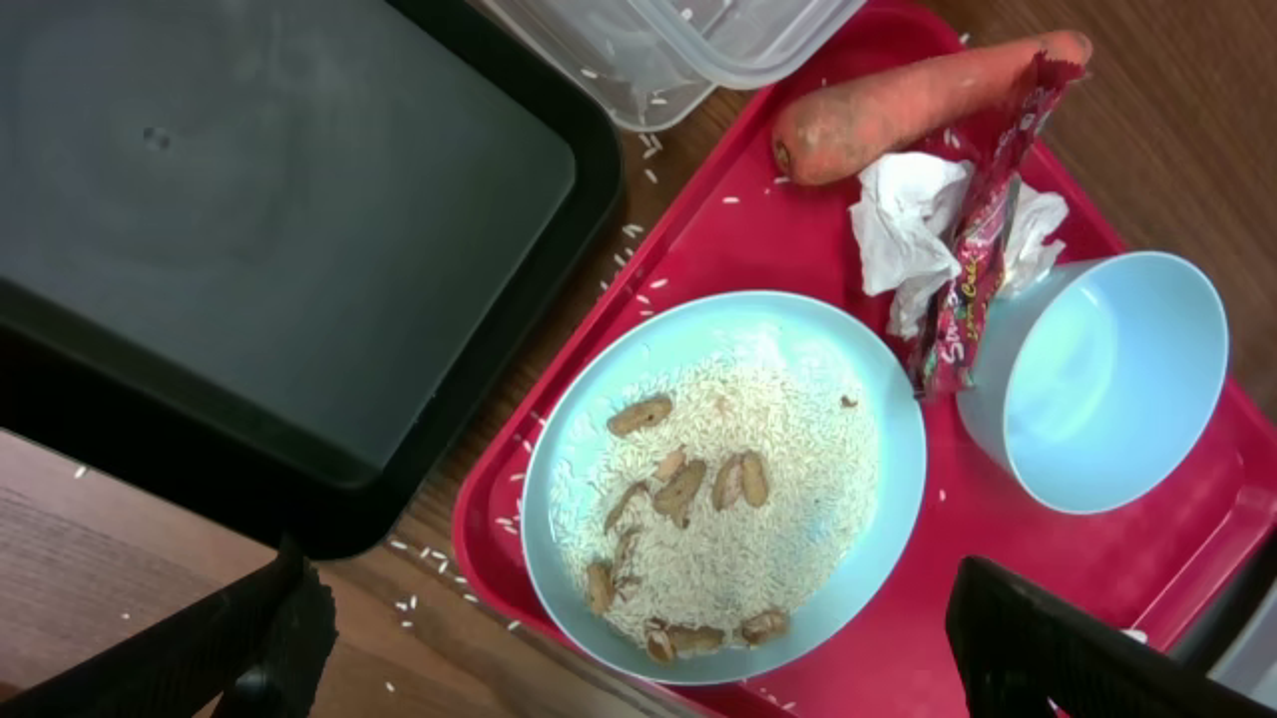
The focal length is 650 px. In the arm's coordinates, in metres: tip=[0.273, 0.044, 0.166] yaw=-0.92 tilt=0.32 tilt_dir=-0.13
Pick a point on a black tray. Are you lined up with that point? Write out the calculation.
Black tray: pixel (262, 220)
Spot straight below the gripper: (538, 346)
Error right in the image ≈ -0.096 m
Error up in the image ≈ 0.049 m
Image right, in the arm's axes = (cos(yaw), sin(yaw)) = (cos(-0.92), sin(-0.92)) = (0.606, -0.796)
Image up, in the arm's axes = (-sin(yaw), cos(yaw)) = (0.796, 0.606)
Move = error right * image right + error up * image up = -0.096 * (0.606, -0.796) + 0.049 * (0.796, 0.606) = (-0.019, 0.106) m
Goal = tip + move = (0.273, 0.044) + (-0.019, 0.106) = (0.254, 0.150) m
Length of the move = sqrt((-0.019)^2 + 0.106^2) = 0.108 m
Lined up (within 0.02 m)? 0.108 >= 0.02, so no
